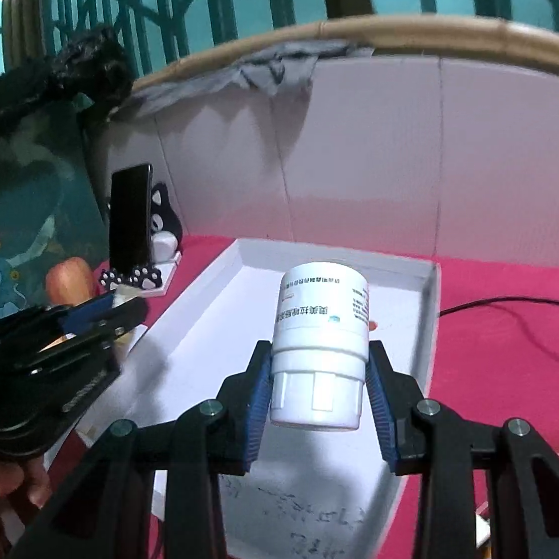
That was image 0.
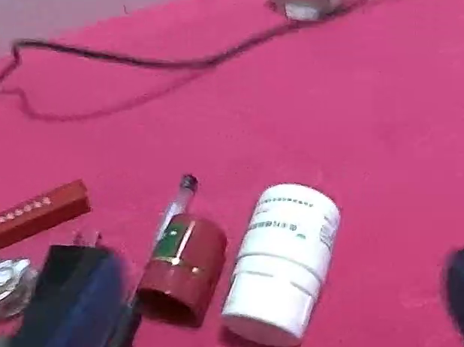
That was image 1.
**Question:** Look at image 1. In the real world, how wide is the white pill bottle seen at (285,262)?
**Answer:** I'd estimate 3.5 cm.

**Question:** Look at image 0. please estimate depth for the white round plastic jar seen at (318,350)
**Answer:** Estimated at 10.0 cm.

